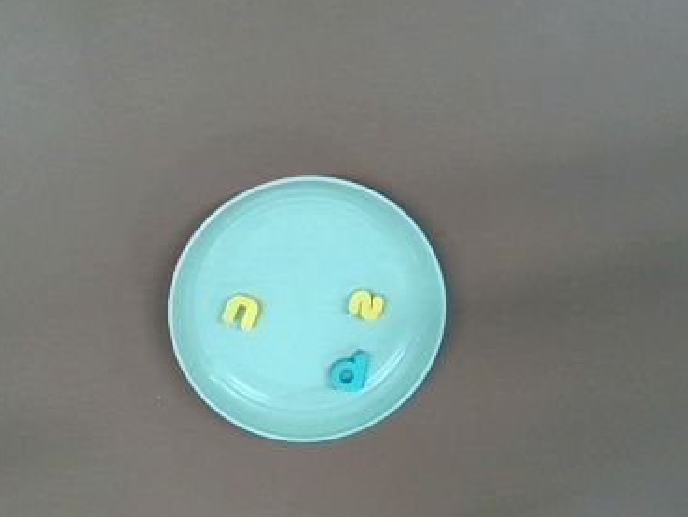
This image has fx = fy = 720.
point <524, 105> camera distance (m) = 0.523
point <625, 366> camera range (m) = 0.576
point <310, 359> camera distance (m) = 0.542
